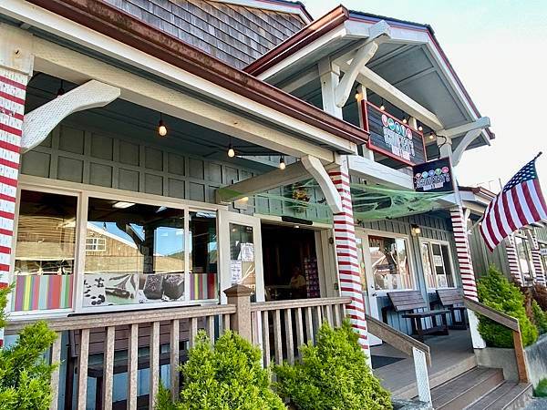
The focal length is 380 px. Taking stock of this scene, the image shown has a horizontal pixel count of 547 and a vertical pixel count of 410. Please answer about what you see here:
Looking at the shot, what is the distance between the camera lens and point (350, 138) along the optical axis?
394 cm

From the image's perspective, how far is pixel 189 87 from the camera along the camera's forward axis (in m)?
2.55

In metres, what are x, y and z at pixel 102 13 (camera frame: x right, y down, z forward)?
(-0.91, -1.02, 2.01)

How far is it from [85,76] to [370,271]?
620 centimetres

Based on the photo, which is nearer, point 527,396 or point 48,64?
point 48,64

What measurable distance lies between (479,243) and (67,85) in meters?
11.2

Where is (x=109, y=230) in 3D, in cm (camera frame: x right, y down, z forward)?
(-175, 28, 405)

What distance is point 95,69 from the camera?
219cm

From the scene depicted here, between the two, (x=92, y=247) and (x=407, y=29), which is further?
(x=407, y=29)

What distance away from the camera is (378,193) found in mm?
5117

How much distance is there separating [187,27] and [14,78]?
429 centimetres

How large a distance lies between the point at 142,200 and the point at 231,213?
123 cm

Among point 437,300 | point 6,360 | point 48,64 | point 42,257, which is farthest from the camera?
point 437,300

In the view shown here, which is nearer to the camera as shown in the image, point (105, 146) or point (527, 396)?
point (105, 146)

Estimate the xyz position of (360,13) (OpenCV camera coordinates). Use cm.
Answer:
(104, -228, 451)

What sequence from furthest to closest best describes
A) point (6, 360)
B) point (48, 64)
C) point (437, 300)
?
point (437, 300) > point (48, 64) > point (6, 360)

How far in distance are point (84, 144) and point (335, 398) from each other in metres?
3.29

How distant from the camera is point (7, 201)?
5.77 ft

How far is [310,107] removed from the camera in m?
3.40

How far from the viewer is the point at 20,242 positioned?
3.43m

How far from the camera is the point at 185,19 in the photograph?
5.64m

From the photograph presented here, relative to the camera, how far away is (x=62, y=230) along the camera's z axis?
368 centimetres

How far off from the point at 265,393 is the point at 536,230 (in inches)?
666
